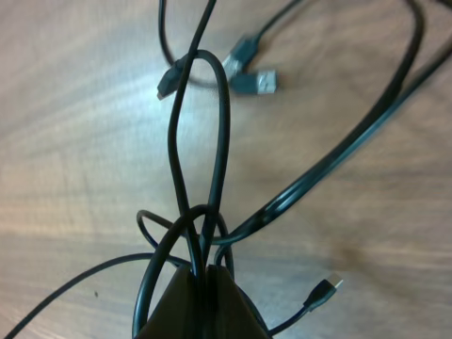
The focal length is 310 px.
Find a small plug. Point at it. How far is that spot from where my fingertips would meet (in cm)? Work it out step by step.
Where the fingertips would meet: at (203, 280), depth ≈ 9.5 cm
Small plug: at (327, 286), depth ≈ 19.9 cm
Forward = object depth - fingertip depth = 19.9 - 9.5 = 10.4 cm
Right of the fingertips ≈ 8.1 cm
Down from the fingertips ≈ 4.3 cm
Total distance = √(forward² + right² + down²) = √(10.4² + 8.1² + 4.3²) = 13.9 cm
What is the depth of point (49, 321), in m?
0.408
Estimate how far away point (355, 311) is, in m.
0.193
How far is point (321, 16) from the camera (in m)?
0.185
